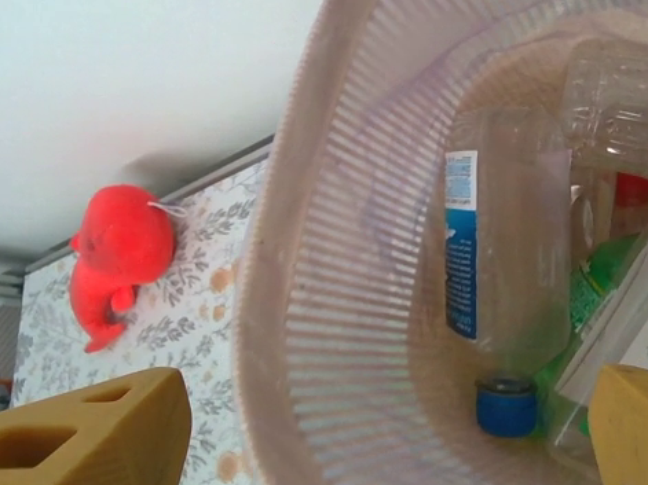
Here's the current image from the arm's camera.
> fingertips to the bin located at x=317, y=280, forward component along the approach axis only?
About 109 millimeters
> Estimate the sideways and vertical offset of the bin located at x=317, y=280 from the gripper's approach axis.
Left 28 millimeters, down 53 millimeters
